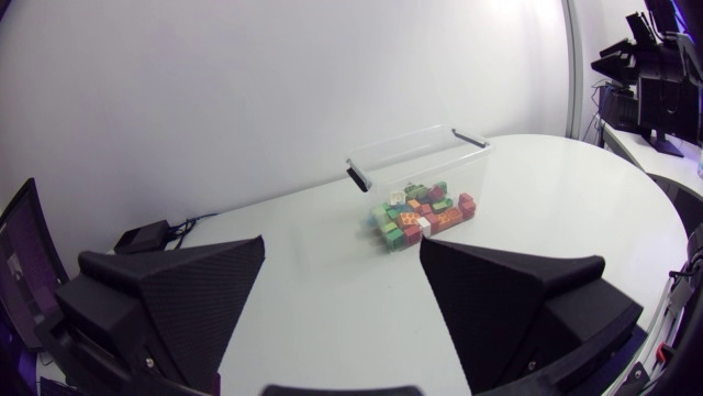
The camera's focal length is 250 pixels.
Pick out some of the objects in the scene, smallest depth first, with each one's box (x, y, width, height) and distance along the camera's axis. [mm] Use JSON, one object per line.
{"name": "colorful toy block", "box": [390, 191, 15, 15], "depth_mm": 413}
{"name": "clear plastic container", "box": [347, 125, 144, 126], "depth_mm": 414}
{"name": "colorful toy block", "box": [428, 186, 17, 16], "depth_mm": 438}
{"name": "colorful toy block", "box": [397, 212, 23, 17], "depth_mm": 454}
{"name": "colorful toy block", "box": [384, 229, 20, 21], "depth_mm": 480}
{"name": "colorful toy block", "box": [403, 226, 19, 20], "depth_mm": 480}
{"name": "colorful toy block", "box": [437, 212, 16, 20], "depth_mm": 491}
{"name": "colorful toy block", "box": [459, 201, 18, 19], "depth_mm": 497}
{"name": "colorful toy block", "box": [444, 207, 20, 19], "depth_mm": 497}

